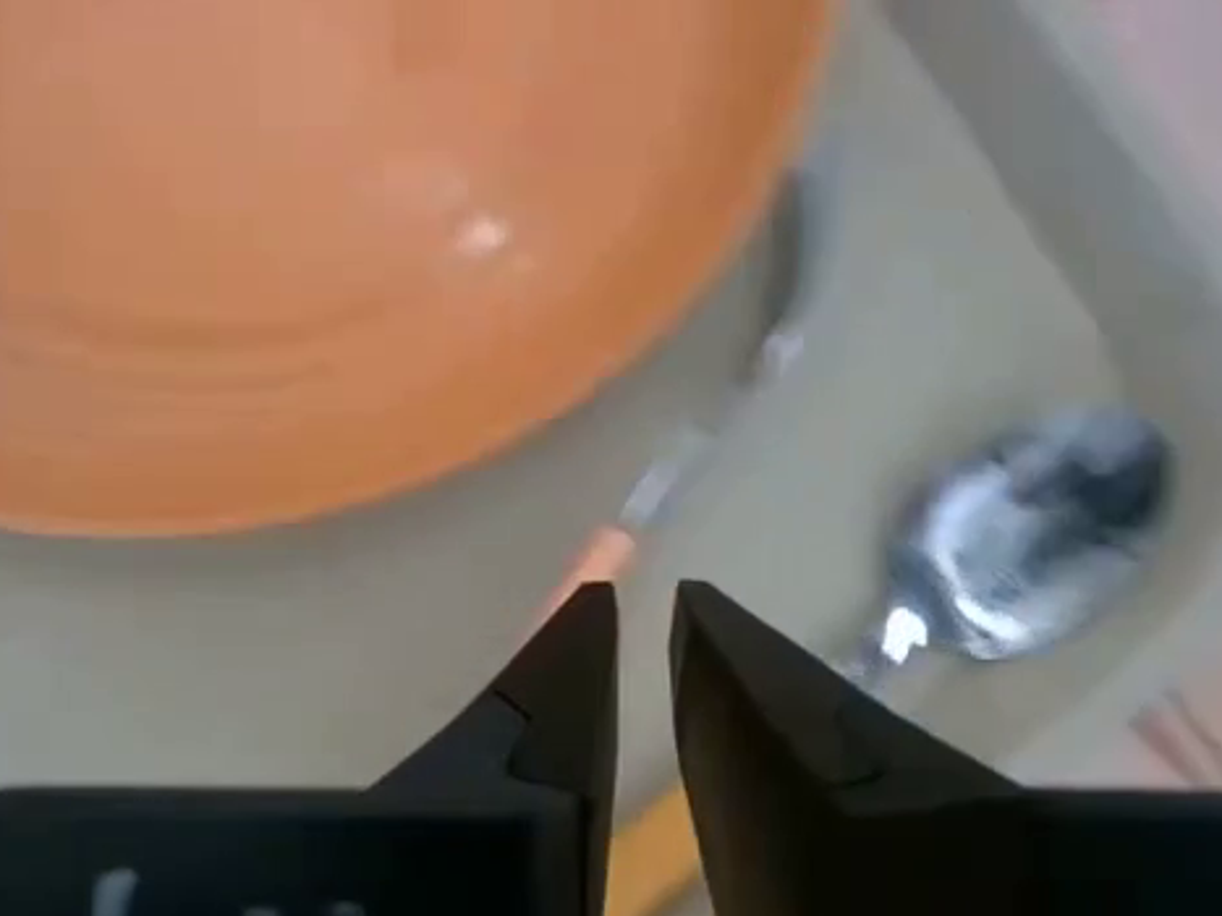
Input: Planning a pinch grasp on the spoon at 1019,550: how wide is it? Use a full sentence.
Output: Side to side, the width of the spoon at 1019,550 is about 4.2 centimeters.
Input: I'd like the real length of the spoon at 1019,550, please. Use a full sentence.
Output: The object referred to as the spoon at 1019,550 is roughly 8.1 centimeters long.
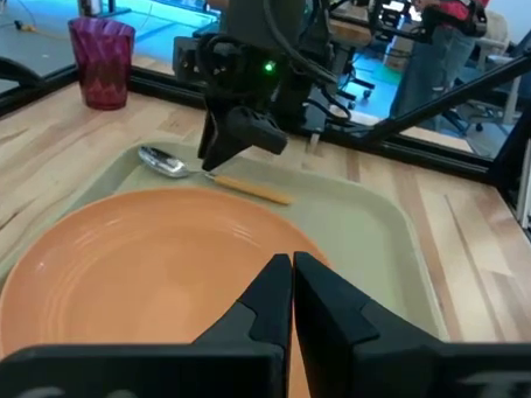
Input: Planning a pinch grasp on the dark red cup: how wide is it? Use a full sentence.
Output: Side to side, the width of the dark red cup is about 7.3 centimeters.
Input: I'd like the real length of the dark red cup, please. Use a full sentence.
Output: The object referred to as the dark red cup is roughly 12.4 centimeters long.
